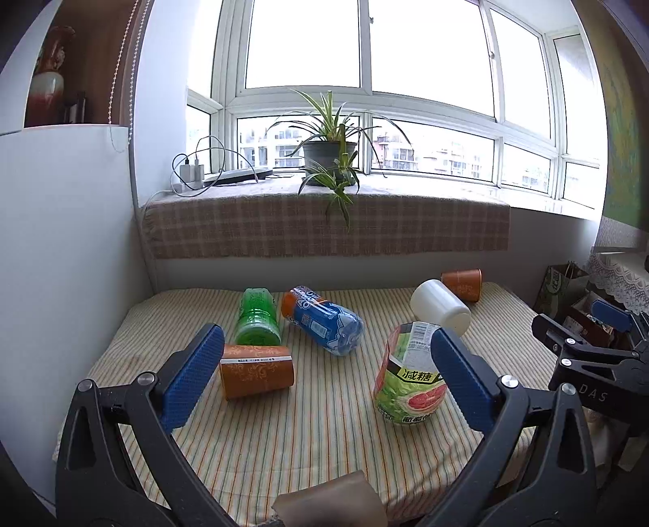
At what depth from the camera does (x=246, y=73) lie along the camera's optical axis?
0.958 m

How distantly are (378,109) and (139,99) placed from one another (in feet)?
3.544

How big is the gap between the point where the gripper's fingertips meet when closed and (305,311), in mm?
236

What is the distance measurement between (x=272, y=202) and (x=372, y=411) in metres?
0.410

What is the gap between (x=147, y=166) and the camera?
48.3 centimetres

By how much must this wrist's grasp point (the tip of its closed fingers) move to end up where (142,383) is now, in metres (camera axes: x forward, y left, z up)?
(-0.072, 0.060, -0.007)

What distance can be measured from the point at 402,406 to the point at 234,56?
1455mm

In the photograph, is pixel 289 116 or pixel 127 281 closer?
pixel 127 281

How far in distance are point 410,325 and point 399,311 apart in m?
0.219

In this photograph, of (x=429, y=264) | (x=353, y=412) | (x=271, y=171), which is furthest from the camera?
(x=271, y=171)

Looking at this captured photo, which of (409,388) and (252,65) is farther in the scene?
(252,65)

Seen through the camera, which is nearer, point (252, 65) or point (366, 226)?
point (366, 226)

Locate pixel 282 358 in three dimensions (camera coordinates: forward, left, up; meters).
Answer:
(0.269, 0.049, -0.117)

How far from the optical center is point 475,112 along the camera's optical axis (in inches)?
45.09

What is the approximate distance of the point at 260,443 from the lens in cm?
20.5

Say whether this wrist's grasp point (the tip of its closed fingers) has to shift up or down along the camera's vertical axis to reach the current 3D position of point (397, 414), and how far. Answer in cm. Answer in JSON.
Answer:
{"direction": "down", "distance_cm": 13.4}

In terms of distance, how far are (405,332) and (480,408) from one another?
0.575 feet

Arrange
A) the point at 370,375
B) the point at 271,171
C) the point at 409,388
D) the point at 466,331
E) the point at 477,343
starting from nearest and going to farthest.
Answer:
the point at 409,388 → the point at 370,375 → the point at 477,343 → the point at 466,331 → the point at 271,171

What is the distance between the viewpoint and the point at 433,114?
1122mm

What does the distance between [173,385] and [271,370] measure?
8.30 inches

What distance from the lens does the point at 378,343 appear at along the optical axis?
0.367 m

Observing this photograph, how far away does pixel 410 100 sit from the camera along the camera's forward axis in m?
1.086

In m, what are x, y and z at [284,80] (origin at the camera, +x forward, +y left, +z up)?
(1.020, 0.203, 0.886)

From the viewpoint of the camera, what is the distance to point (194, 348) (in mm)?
83

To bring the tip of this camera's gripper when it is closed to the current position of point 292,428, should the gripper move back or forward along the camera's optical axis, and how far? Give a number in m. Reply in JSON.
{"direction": "forward", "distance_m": 0.097}

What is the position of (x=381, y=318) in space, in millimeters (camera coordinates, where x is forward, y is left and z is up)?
(431, -100, -109)

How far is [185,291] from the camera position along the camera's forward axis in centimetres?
48.9
